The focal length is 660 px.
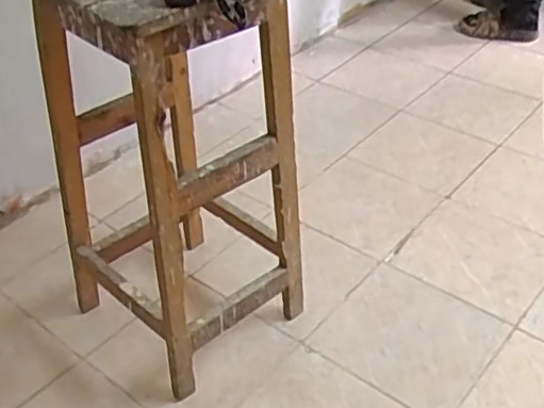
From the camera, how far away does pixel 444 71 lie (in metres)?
2.234

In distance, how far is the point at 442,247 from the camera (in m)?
1.512

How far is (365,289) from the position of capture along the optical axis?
1400 mm

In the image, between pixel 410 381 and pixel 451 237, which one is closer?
pixel 410 381

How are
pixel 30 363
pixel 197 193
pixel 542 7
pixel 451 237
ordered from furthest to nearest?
pixel 542 7 → pixel 451 237 → pixel 30 363 → pixel 197 193

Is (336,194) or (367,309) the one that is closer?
(367,309)

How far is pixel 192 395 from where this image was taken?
3.795 ft

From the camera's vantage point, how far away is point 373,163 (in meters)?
1.775

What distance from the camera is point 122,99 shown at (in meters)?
1.120

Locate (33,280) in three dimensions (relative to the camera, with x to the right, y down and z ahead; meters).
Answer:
(-0.528, 0.169, 1.410)

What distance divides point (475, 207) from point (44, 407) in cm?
110.0

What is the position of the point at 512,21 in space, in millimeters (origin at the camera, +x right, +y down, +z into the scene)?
(817, -619, 2340)

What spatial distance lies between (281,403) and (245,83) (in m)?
1.173

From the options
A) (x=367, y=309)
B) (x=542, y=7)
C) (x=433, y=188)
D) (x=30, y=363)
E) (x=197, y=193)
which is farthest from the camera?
(x=542, y=7)

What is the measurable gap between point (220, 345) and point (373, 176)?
0.698 metres

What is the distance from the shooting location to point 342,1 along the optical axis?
2498mm

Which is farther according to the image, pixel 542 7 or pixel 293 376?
pixel 542 7

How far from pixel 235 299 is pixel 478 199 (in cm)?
79.1

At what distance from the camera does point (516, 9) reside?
2.368 metres

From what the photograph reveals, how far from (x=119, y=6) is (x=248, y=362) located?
0.704 meters

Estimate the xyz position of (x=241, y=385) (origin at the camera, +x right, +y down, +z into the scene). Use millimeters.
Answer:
(-57, 334, 1191)

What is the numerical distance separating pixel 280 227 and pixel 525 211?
0.746 m

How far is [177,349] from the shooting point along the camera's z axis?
3.569ft
